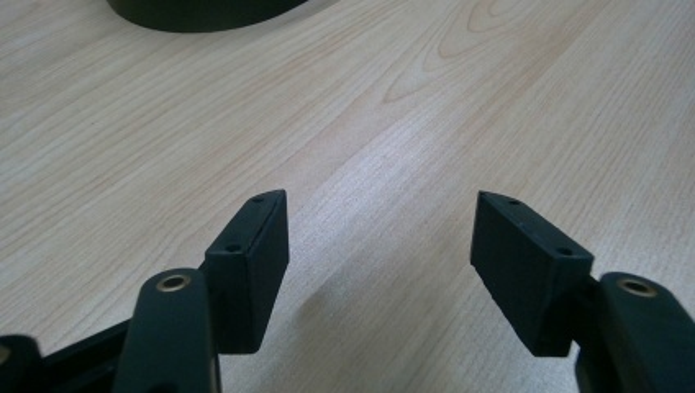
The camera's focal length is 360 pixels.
<question>the depth at the surface at (633, 226)?
a. 39.6 centimeters
b. 22.7 centimeters
c. 13.1 centimeters</question>
<answer>c</answer>
<question>How far away does the surface at (125, 153) sit from the point where this was shot?
a. 7.3 centimeters
b. 15.4 centimeters</question>
<answer>b</answer>
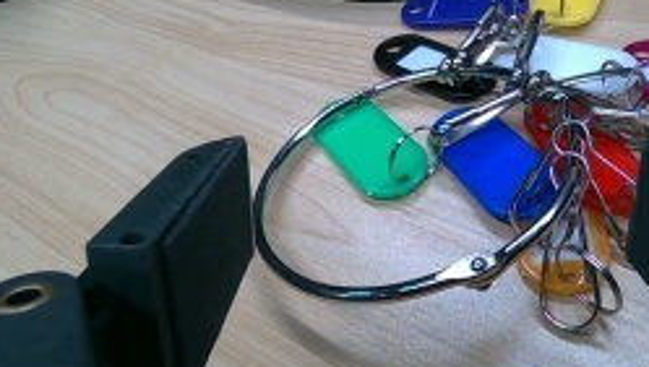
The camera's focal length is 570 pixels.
<question>the depth at the surface at (267, 1)?
a. 69.5 centimeters
b. 41.1 centimeters
c. 14.4 centimeters
d. 24.3 centimeters</question>
<answer>d</answer>
<question>How far away does the surface at (340, 253) sit from the point where this was shot?
a. 23.2 centimeters
b. 15.2 centimeters
c. 35.4 centimeters</question>
<answer>b</answer>
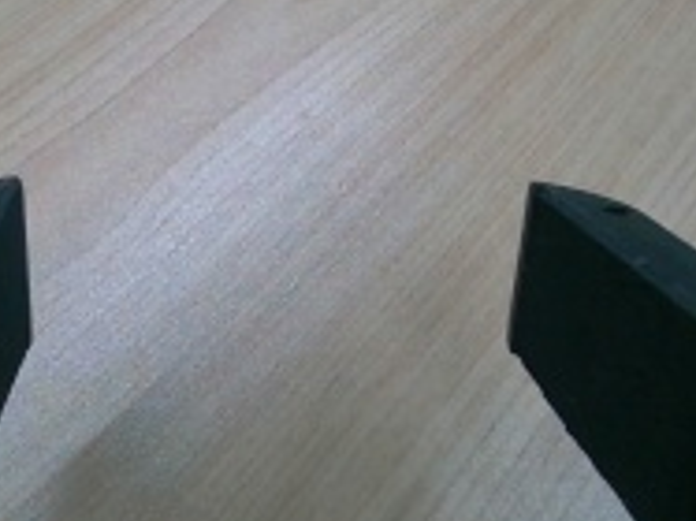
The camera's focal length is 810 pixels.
<question>the depth at the surface at (660, 426)?
a. 1.9 centimeters
b. 4.0 centimeters
c. 8.2 centimeters</question>
<answer>c</answer>
<question>How far away does the surface at (686, 165) sit from the point where this was shot?
a. 47.1 centimeters
b. 16.3 centimeters
c. 27.7 centimeters</question>
<answer>b</answer>
